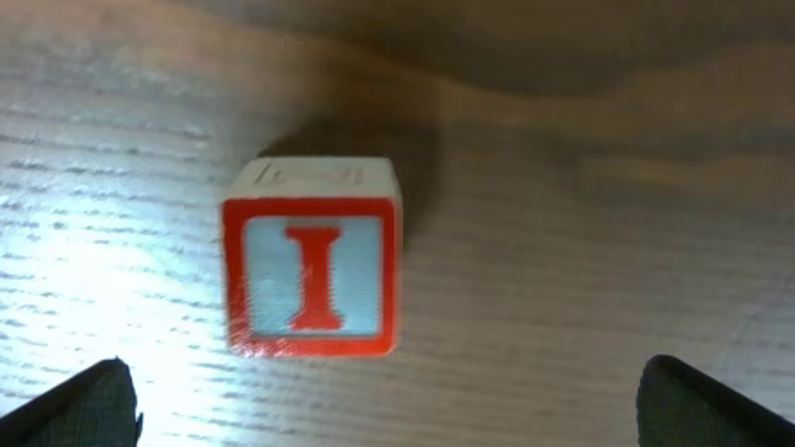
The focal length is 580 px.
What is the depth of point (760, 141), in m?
0.127
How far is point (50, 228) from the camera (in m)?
0.125
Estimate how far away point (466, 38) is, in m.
0.119
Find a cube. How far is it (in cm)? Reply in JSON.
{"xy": [314, 209], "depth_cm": 9.5}
